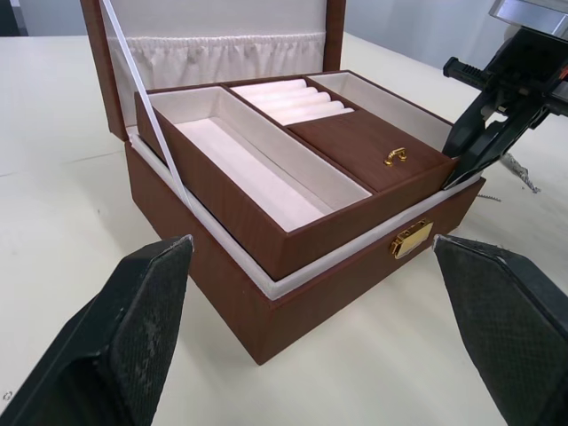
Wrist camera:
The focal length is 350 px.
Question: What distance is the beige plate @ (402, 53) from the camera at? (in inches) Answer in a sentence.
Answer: I'd need a view that shows the beige plate, and this one doesn't.

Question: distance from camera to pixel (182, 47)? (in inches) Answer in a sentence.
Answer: The distance between the lens and pixel (182, 47) is 10.4 inches.

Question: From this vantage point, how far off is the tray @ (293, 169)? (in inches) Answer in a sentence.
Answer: The depth of the tray @ (293, 169) is 9.0 inches.

